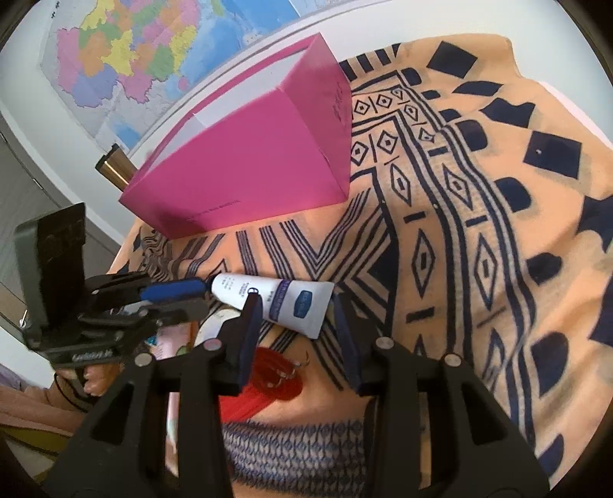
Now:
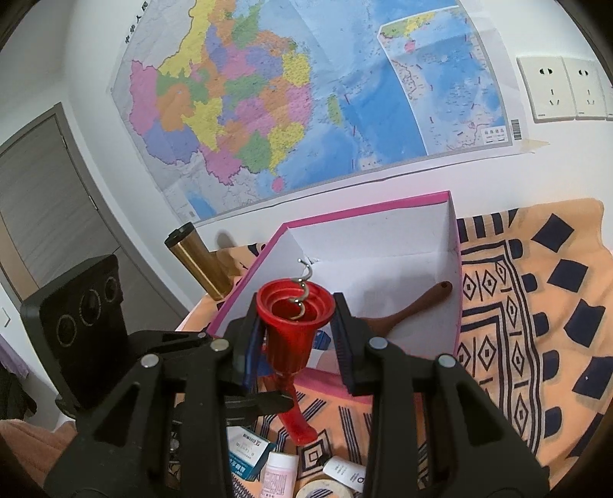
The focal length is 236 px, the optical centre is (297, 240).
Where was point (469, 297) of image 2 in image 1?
[363, 113]
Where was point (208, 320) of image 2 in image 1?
[140, 228]
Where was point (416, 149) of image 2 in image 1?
[289, 14]
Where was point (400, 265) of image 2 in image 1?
hidden
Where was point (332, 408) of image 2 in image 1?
[230, 237]
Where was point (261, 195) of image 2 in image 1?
[172, 99]
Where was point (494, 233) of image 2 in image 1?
[381, 65]
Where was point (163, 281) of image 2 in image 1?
[115, 240]
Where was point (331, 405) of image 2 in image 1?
[229, 234]
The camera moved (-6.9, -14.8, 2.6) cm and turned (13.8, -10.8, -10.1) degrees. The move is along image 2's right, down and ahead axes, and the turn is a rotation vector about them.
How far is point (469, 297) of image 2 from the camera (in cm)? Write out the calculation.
Match in image 1: (363, 113)
Lens distortion: too large to triangulate
Depth ~ 23.8 cm
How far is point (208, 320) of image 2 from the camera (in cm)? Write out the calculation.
Match in image 1: (140, 228)
Lens distortion: too large to triangulate
Depth ~ 49.2 cm
